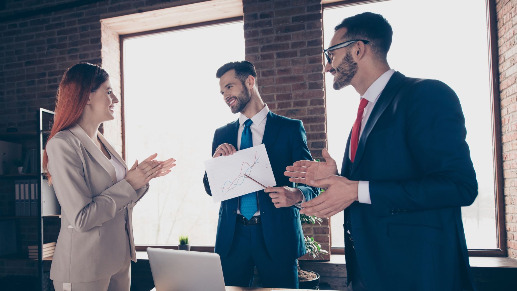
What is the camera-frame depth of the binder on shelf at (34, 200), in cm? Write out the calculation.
Edge pixels: (33, 179), (34, 216)
Actual span across the line of sight ≈ 38.5 cm
Apparent span = sqrt((34 - 33)^2 + (216 - 179)^2) = 37 px
Focal length ≈ 320 px
Depth = focal length * actual span / apparent span = 320 * 38.5 / 37 = 333.0 cm
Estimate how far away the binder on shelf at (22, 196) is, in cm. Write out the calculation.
Edge pixels: (22, 181), (22, 216)
Actual span across the line of sight ≈ 37.6 cm
Apparent span = 216 - 181 = 35 px
Depth = focal length * actual span / apparent span = 320 * 37.6 / 35 = 343.8 cm
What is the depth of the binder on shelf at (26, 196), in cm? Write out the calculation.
Edge pixels: (26, 180), (27, 216)
Actual span across the line of sight ≈ 38.2 cm
Apparent span = sqrt((27 - 26)^2 + (216 - 180)^2) = 36 px
Depth = focal length * actual span / apparent span = 320 * 38.2 / 36 = 339.6 cm
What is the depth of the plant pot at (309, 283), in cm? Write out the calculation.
Edge pixels: (299, 280), (319, 280)
Actual span across the line of sight ≈ 16.0 cm
Apparent span = 319 - 299 = 20 px
Depth = focal length * actual span / apparent span = 320 * 16.0 / 20 = 256.0 cm
